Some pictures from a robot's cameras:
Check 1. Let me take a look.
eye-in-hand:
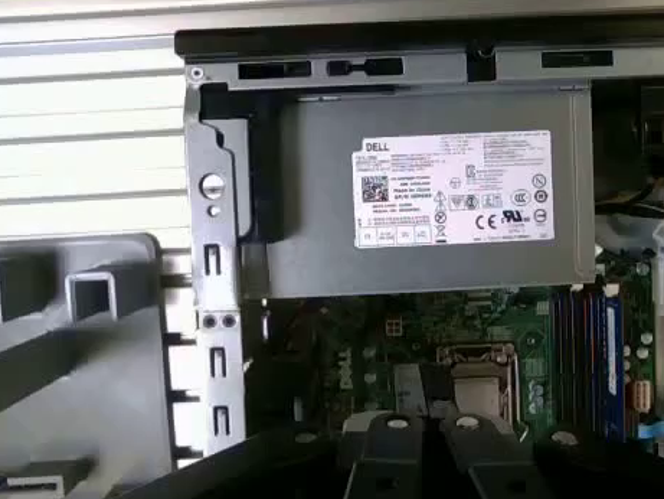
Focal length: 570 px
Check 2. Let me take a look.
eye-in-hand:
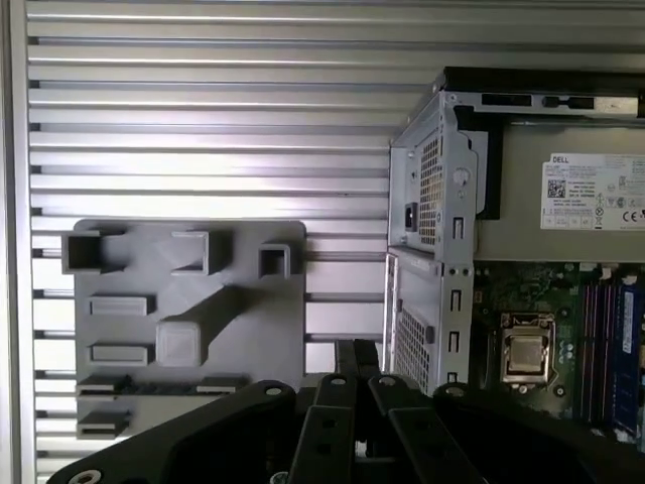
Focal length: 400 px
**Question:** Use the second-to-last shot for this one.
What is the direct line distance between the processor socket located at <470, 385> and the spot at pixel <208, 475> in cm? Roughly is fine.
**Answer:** 29

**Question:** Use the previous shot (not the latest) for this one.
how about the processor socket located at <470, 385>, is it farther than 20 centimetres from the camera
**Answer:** Yes.

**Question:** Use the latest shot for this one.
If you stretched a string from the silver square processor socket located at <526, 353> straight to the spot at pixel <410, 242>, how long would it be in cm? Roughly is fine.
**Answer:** 16

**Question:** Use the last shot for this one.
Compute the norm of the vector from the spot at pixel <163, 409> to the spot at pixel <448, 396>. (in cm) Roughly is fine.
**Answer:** 35

